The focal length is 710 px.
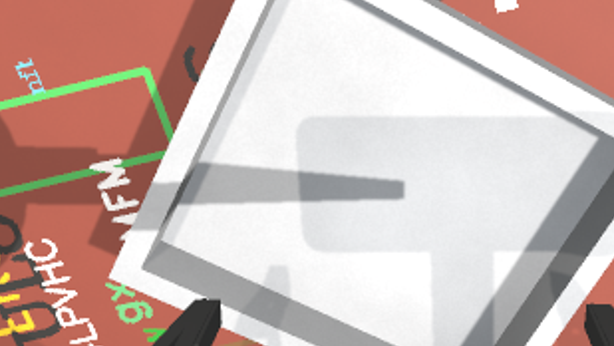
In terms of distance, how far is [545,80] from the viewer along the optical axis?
0.519 ft

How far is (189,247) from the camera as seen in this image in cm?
20.3

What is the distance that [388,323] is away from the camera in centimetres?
20.5

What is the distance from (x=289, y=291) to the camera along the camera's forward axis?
0.671 ft

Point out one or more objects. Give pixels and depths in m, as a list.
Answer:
- tray (390, 185): 0.189 m

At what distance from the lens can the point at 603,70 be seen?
6.85 inches

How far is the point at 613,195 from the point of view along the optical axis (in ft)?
0.570

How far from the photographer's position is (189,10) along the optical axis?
0.183 meters
